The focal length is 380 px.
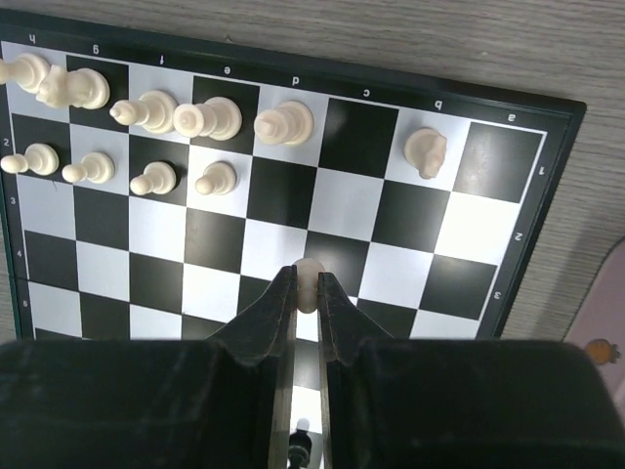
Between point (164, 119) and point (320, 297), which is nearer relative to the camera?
point (320, 297)

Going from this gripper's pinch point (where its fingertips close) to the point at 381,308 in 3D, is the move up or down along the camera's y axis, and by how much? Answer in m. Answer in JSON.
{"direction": "down", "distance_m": 0.021}

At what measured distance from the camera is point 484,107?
0.163m

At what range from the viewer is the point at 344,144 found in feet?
0.574

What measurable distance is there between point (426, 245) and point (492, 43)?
0.096m

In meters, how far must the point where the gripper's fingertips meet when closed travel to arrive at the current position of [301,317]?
0.064

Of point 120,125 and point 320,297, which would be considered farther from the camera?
point 120,125

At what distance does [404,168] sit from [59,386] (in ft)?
0.534

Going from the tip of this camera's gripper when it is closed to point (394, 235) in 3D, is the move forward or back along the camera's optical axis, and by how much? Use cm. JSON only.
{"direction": "forward", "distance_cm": 3.7}

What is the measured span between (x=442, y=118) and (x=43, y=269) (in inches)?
9.06

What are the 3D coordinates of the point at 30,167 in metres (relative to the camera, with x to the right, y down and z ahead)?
(-0.141, -0.033, 0.189)

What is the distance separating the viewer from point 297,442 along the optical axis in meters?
0.232

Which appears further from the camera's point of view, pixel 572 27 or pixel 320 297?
pixel 572 27

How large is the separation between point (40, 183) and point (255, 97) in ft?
0.416

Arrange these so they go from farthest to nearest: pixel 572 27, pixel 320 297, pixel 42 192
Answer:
1. pixel 42 192
2. pixel 572 27
3. pixel 320 297

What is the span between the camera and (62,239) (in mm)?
211

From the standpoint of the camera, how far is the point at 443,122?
0.167m

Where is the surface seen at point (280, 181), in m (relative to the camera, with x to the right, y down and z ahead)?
(-0.016, -0.025, 0.184)

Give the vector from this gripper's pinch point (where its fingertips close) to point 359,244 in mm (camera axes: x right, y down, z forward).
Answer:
(25, -13, 40)

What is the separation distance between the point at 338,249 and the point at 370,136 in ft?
0.187

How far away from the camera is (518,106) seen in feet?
0.530

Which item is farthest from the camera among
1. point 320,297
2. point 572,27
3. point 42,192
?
point 42,192

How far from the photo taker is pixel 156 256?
20.6 centimetres

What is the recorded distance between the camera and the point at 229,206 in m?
0.191

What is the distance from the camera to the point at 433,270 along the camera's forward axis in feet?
0.621

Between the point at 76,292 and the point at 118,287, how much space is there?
28mm

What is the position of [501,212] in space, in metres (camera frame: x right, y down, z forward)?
(0.087, -0.010, 0.177)
